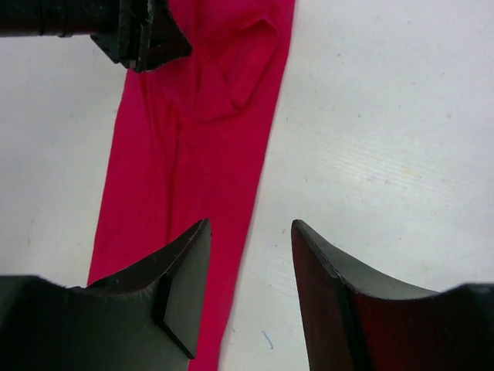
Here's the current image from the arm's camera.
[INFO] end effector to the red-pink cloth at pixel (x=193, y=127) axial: 8.9 in
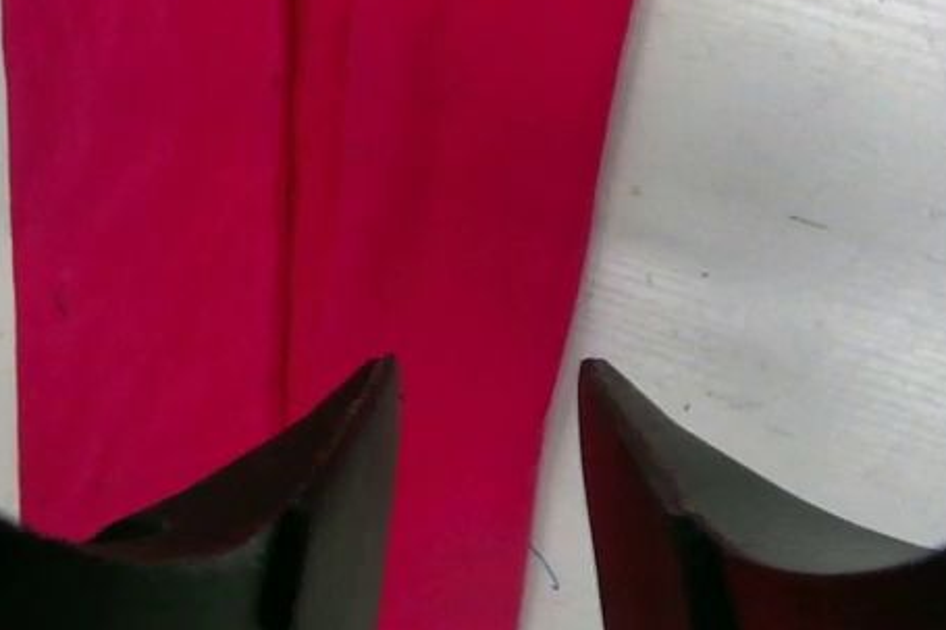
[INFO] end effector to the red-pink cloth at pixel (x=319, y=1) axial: 5.6 in
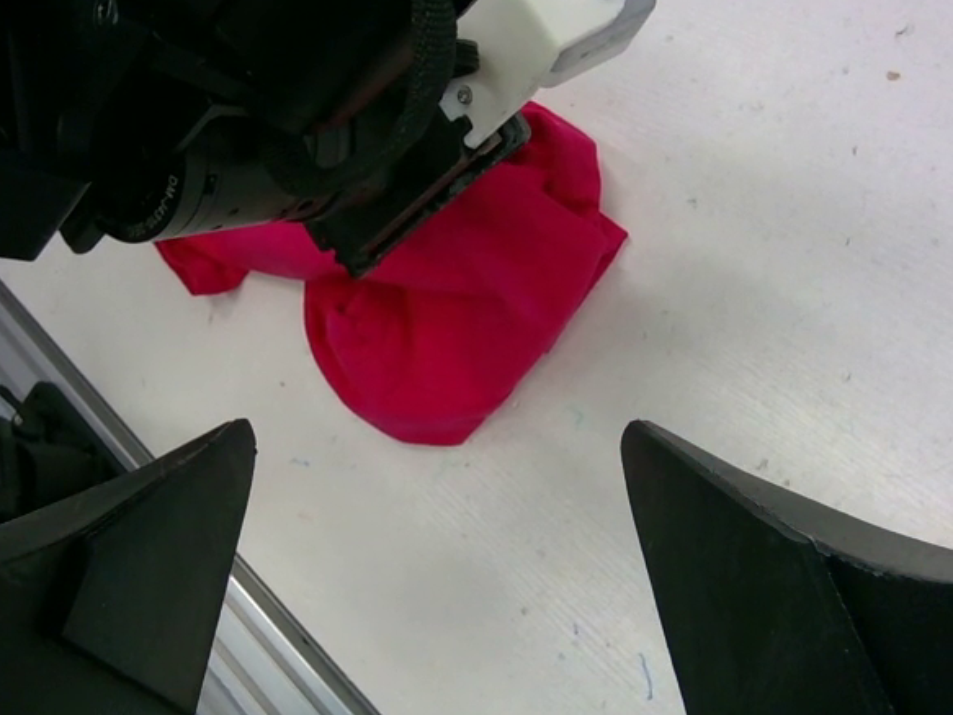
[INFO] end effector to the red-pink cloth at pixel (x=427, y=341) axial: 7.0 in
